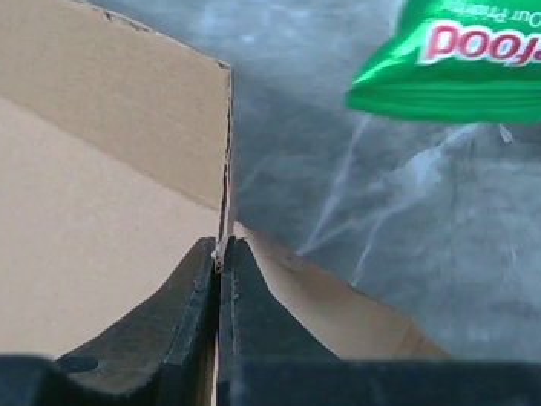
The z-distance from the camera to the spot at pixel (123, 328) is 9 centimetres.
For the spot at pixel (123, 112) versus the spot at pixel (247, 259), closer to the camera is the spot at pixel (247, 259).
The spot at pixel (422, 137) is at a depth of 22 centimetres.
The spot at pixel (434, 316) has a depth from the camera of 22 centimetres.
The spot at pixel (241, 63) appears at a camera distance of 24 centimetres.
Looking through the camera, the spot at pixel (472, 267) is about 22 centimetres away.
